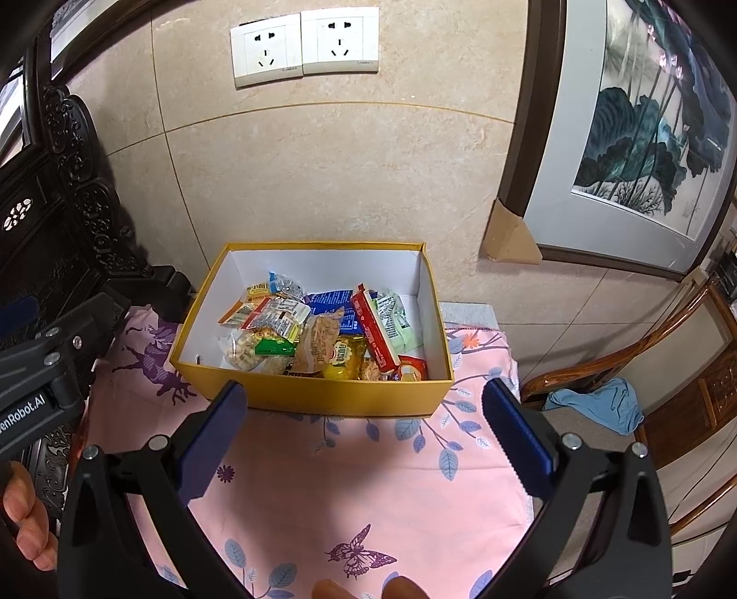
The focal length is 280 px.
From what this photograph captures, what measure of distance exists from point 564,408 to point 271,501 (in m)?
0.720

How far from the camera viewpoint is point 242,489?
27.8 cm

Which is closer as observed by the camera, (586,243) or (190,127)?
(190,127)

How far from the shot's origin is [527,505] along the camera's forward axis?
255 millimetres

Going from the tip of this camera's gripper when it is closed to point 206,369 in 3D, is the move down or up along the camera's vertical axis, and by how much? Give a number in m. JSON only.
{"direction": "down", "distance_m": 0.039}

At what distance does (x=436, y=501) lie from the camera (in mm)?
277

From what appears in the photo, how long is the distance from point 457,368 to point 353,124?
1.208 ft

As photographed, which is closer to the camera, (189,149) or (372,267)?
(189,149)

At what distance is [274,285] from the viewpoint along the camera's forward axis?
0.430 metres

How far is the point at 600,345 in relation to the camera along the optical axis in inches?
25.06

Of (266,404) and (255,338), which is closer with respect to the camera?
(266,404)

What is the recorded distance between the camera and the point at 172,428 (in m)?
0.317

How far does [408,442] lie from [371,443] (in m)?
0.049

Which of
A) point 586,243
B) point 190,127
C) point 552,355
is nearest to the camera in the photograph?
point 190,127

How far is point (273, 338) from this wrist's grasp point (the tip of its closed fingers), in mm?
259

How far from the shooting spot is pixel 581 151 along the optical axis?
0.248 m

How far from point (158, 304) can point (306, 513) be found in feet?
1.380

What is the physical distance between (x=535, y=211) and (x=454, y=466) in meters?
0.356

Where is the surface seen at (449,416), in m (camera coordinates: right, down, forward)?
(0.116, 0.159, 0.356)

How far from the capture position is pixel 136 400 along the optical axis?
336 mm

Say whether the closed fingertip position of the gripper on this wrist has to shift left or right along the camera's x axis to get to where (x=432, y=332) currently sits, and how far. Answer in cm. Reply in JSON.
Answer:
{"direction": "right", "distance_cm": 8.7}

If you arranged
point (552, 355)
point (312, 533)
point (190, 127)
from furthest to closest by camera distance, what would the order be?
1. point (552, 355)
2. point (190, 127)
3. point (312, 533)

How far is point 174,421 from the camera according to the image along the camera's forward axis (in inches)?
12.78

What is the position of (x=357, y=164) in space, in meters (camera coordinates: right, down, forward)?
(-0.010, -0.175, 0.332)

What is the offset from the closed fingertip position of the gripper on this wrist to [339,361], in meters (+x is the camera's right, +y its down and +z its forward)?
(-0.032, 0.034, 0.196)

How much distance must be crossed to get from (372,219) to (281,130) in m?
0.178

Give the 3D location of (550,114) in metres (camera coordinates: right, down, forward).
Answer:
(0.209, -0.211, 0.217)
